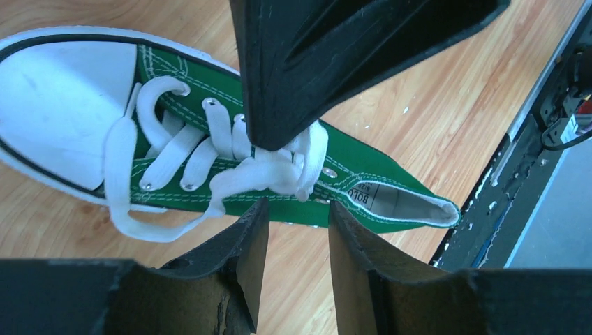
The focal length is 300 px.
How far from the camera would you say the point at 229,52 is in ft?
0.637

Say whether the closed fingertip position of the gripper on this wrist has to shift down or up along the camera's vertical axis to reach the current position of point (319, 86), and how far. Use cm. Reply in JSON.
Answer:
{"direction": "up", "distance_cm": 4.2}

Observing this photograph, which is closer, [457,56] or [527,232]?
[457,56]

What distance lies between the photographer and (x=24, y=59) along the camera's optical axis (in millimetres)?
120

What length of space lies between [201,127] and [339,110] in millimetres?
125

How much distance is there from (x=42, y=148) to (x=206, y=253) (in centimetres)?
9.7

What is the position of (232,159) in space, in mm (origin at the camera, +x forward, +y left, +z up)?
(152, 35, 6)

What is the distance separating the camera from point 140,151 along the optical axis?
140 millimetres

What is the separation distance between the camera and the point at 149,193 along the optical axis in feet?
0.472

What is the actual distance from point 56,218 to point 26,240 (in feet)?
0.055

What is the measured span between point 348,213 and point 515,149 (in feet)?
1.135

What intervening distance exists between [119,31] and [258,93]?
0.106 m

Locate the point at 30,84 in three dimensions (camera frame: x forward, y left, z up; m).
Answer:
(0.120, 0.109, 0.035)

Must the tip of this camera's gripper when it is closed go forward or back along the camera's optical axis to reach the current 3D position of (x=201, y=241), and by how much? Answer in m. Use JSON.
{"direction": "forward", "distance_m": 0.052}

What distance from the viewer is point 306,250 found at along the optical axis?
0.243 metres

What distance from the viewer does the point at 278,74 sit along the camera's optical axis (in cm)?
8.0

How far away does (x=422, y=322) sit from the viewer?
0.046m

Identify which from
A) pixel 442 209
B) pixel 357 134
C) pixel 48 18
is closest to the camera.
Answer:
pixel 48 18

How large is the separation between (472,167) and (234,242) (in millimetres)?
319

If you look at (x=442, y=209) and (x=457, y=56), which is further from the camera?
(x=457, y=56)

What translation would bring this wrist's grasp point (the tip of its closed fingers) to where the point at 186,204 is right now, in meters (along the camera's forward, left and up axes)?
(0.006, 0.058, 0.000)

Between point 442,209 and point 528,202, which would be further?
point 528,202

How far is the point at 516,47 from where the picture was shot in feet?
1.116

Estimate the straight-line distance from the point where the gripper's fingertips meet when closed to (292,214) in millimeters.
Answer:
29

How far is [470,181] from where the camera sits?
0.332 meters

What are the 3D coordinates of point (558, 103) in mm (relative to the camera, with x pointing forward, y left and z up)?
(380, -328, 85)

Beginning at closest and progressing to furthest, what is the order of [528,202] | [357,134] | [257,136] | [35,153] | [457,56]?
[257,136]
[35,153]
[357,134]
[457,56]
[528,202]
